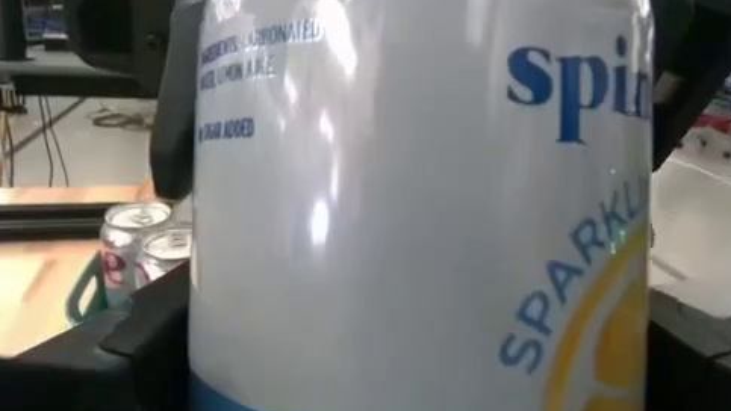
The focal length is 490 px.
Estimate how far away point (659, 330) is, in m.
0.067
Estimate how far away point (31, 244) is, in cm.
59.6
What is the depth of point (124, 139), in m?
3.489
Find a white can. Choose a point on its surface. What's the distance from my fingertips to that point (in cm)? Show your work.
Where the fingertips would meet: pixel (387, 259), depth ≈ 11.0 cm
White can: pixel (423, 189), depth ≈ 5.6 cm
Ahead = object depth - fingertip depth = 5.6 - 11.0 = -5.4 cm
Right of the fingertips ≈ -0.1 cm
Down from the fingertips ≈ -1.7 cm
Total distance = √(ahead² + right² + down²) = √((-5.4)² + (-0.1)² + (-1.7)²) = 5.7 cm
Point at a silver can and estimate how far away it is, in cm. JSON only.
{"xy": [133, 219], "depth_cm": 41.8}
